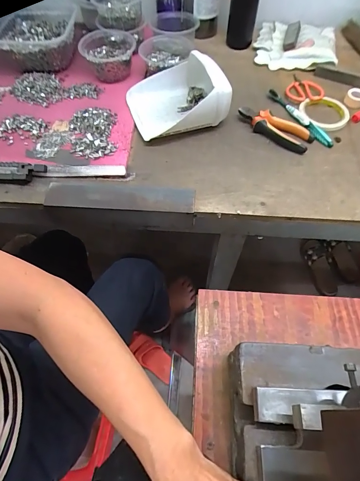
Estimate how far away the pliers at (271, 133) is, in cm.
57.8
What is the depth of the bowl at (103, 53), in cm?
65.3
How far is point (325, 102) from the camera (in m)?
0.602
